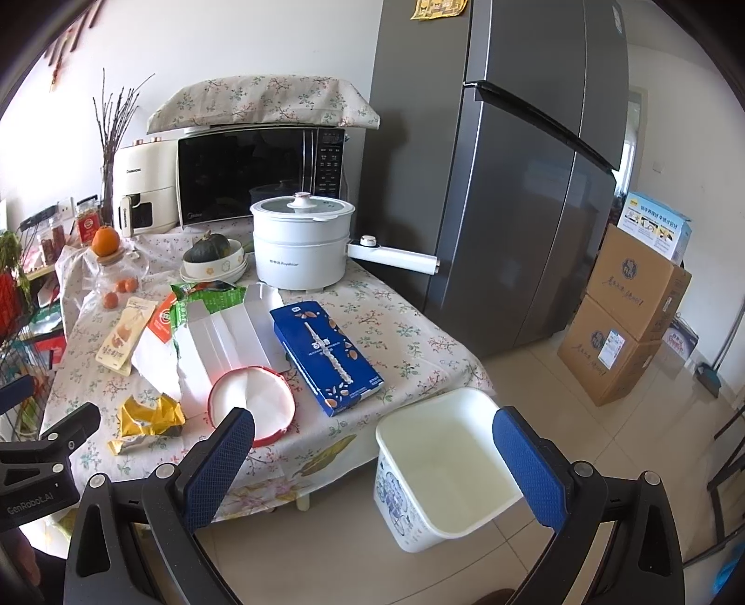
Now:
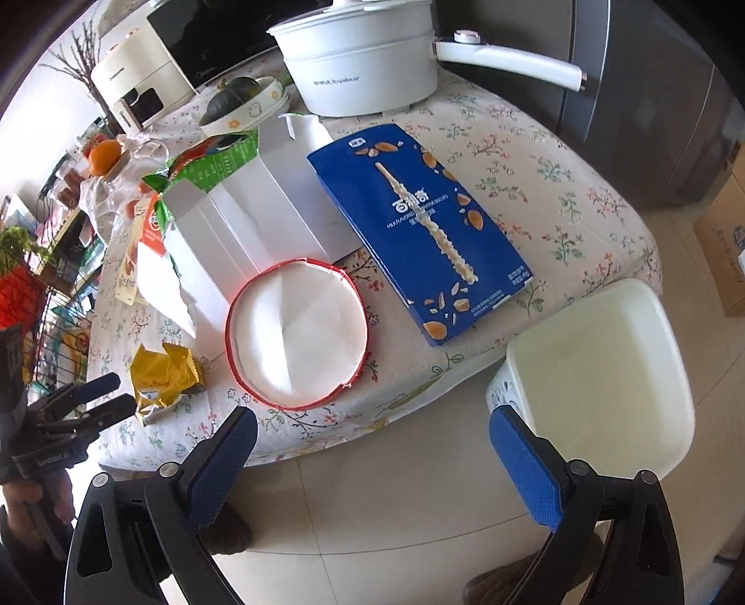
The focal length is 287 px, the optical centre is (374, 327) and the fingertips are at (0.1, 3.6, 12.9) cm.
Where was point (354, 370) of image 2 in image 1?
[287, 425]
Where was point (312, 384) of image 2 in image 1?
[262, 431]
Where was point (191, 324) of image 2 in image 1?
[178, 392]
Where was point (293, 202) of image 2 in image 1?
[258, 336]
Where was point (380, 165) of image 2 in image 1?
[306, 323]
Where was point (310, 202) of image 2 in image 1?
[267, 339]
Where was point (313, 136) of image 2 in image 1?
[272, 300]
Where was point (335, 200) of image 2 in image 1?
[281, 338]
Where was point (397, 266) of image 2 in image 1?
[311, 372]
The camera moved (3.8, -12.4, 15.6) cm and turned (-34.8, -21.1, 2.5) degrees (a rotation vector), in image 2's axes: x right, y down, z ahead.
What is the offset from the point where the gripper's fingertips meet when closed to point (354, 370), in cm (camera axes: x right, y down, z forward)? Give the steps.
Same point in image 1: (287, 425)
Lens distortion: too large to triangulate
Depth by eye ≈ 20.1 cm
Right of the camera = (x − centre x) × depth / focal length = (354 − 374) × 20.1 / 287 = -1.4 cm
Down from the camera = (y − centre y) × depth / focal length = (370 − 327) × 20.1 / 287 = 3.0 cm
From the fingertips = (right, down, depth) − fingertips = (-1.4, 3.0, 20.1) − (0.1, 3.6, 12.9) = (-1.5, -0.6, 7.2) cm
Between the fingers? no
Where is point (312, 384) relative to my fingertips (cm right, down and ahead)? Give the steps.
Same point in image 1: (262, 431)
Lens distortion: too large to triangulate
Depth by eye ≈ 20.5 cm
Right of the camera = (x − centre x) × depth / focal length = (312 − 374) × 20.5 / 287 = -4.4 cm
Down from the camera = (y − centre y) × depth / focal length = (384 − 327) × 20.5 / 287 = 4.1 cm
From the fingertips = (right, down, depth) − fingertips = (-4.4, 4.1, 20.5) − (0.1, 3.6, 12.9) = (-4.5, 0.5, 7.6) cm
Between the fingers? no
